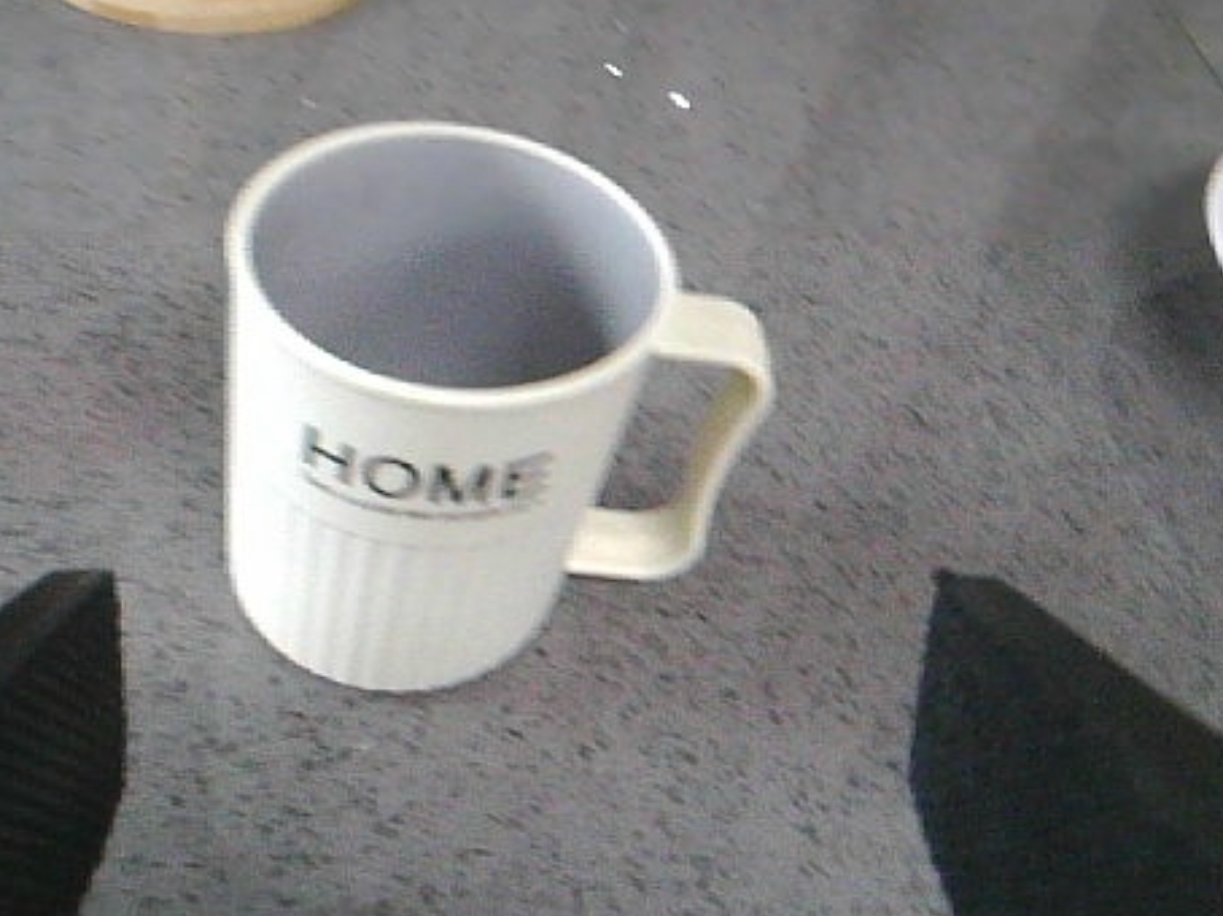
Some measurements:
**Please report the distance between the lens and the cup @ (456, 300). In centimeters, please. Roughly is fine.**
30 cm.

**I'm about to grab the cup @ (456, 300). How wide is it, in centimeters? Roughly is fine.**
11 cm.

